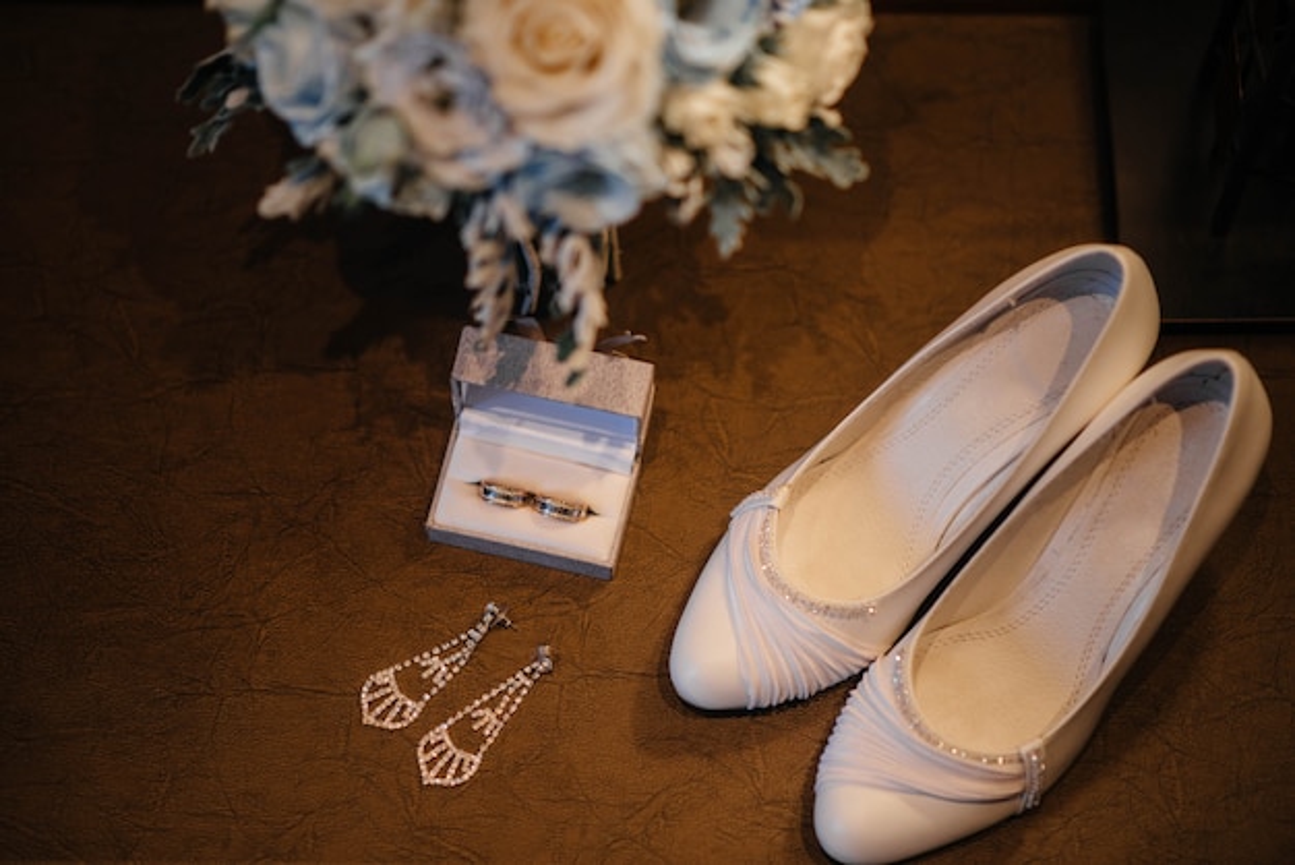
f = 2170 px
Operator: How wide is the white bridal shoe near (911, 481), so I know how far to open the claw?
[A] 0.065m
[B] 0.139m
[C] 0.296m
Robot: A
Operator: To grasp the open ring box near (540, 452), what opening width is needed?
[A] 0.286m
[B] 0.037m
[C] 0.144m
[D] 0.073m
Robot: D
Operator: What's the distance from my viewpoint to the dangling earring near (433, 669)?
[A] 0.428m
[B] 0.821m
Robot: B
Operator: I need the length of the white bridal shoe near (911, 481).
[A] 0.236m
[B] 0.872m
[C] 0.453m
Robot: A
